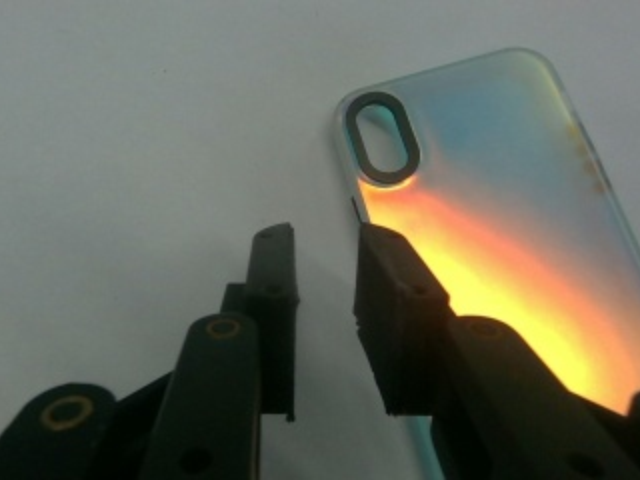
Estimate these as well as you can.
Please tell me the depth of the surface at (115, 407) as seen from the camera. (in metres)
Approximately 0.058 metres.
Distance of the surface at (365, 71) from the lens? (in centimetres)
About 16.0 centimetres from the camera.
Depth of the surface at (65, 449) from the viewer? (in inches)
About 2.0 inches from the camera.
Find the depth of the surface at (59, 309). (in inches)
5.4 inches from the camera.
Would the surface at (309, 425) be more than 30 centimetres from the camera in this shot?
No.
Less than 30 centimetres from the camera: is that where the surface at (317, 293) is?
Yes.
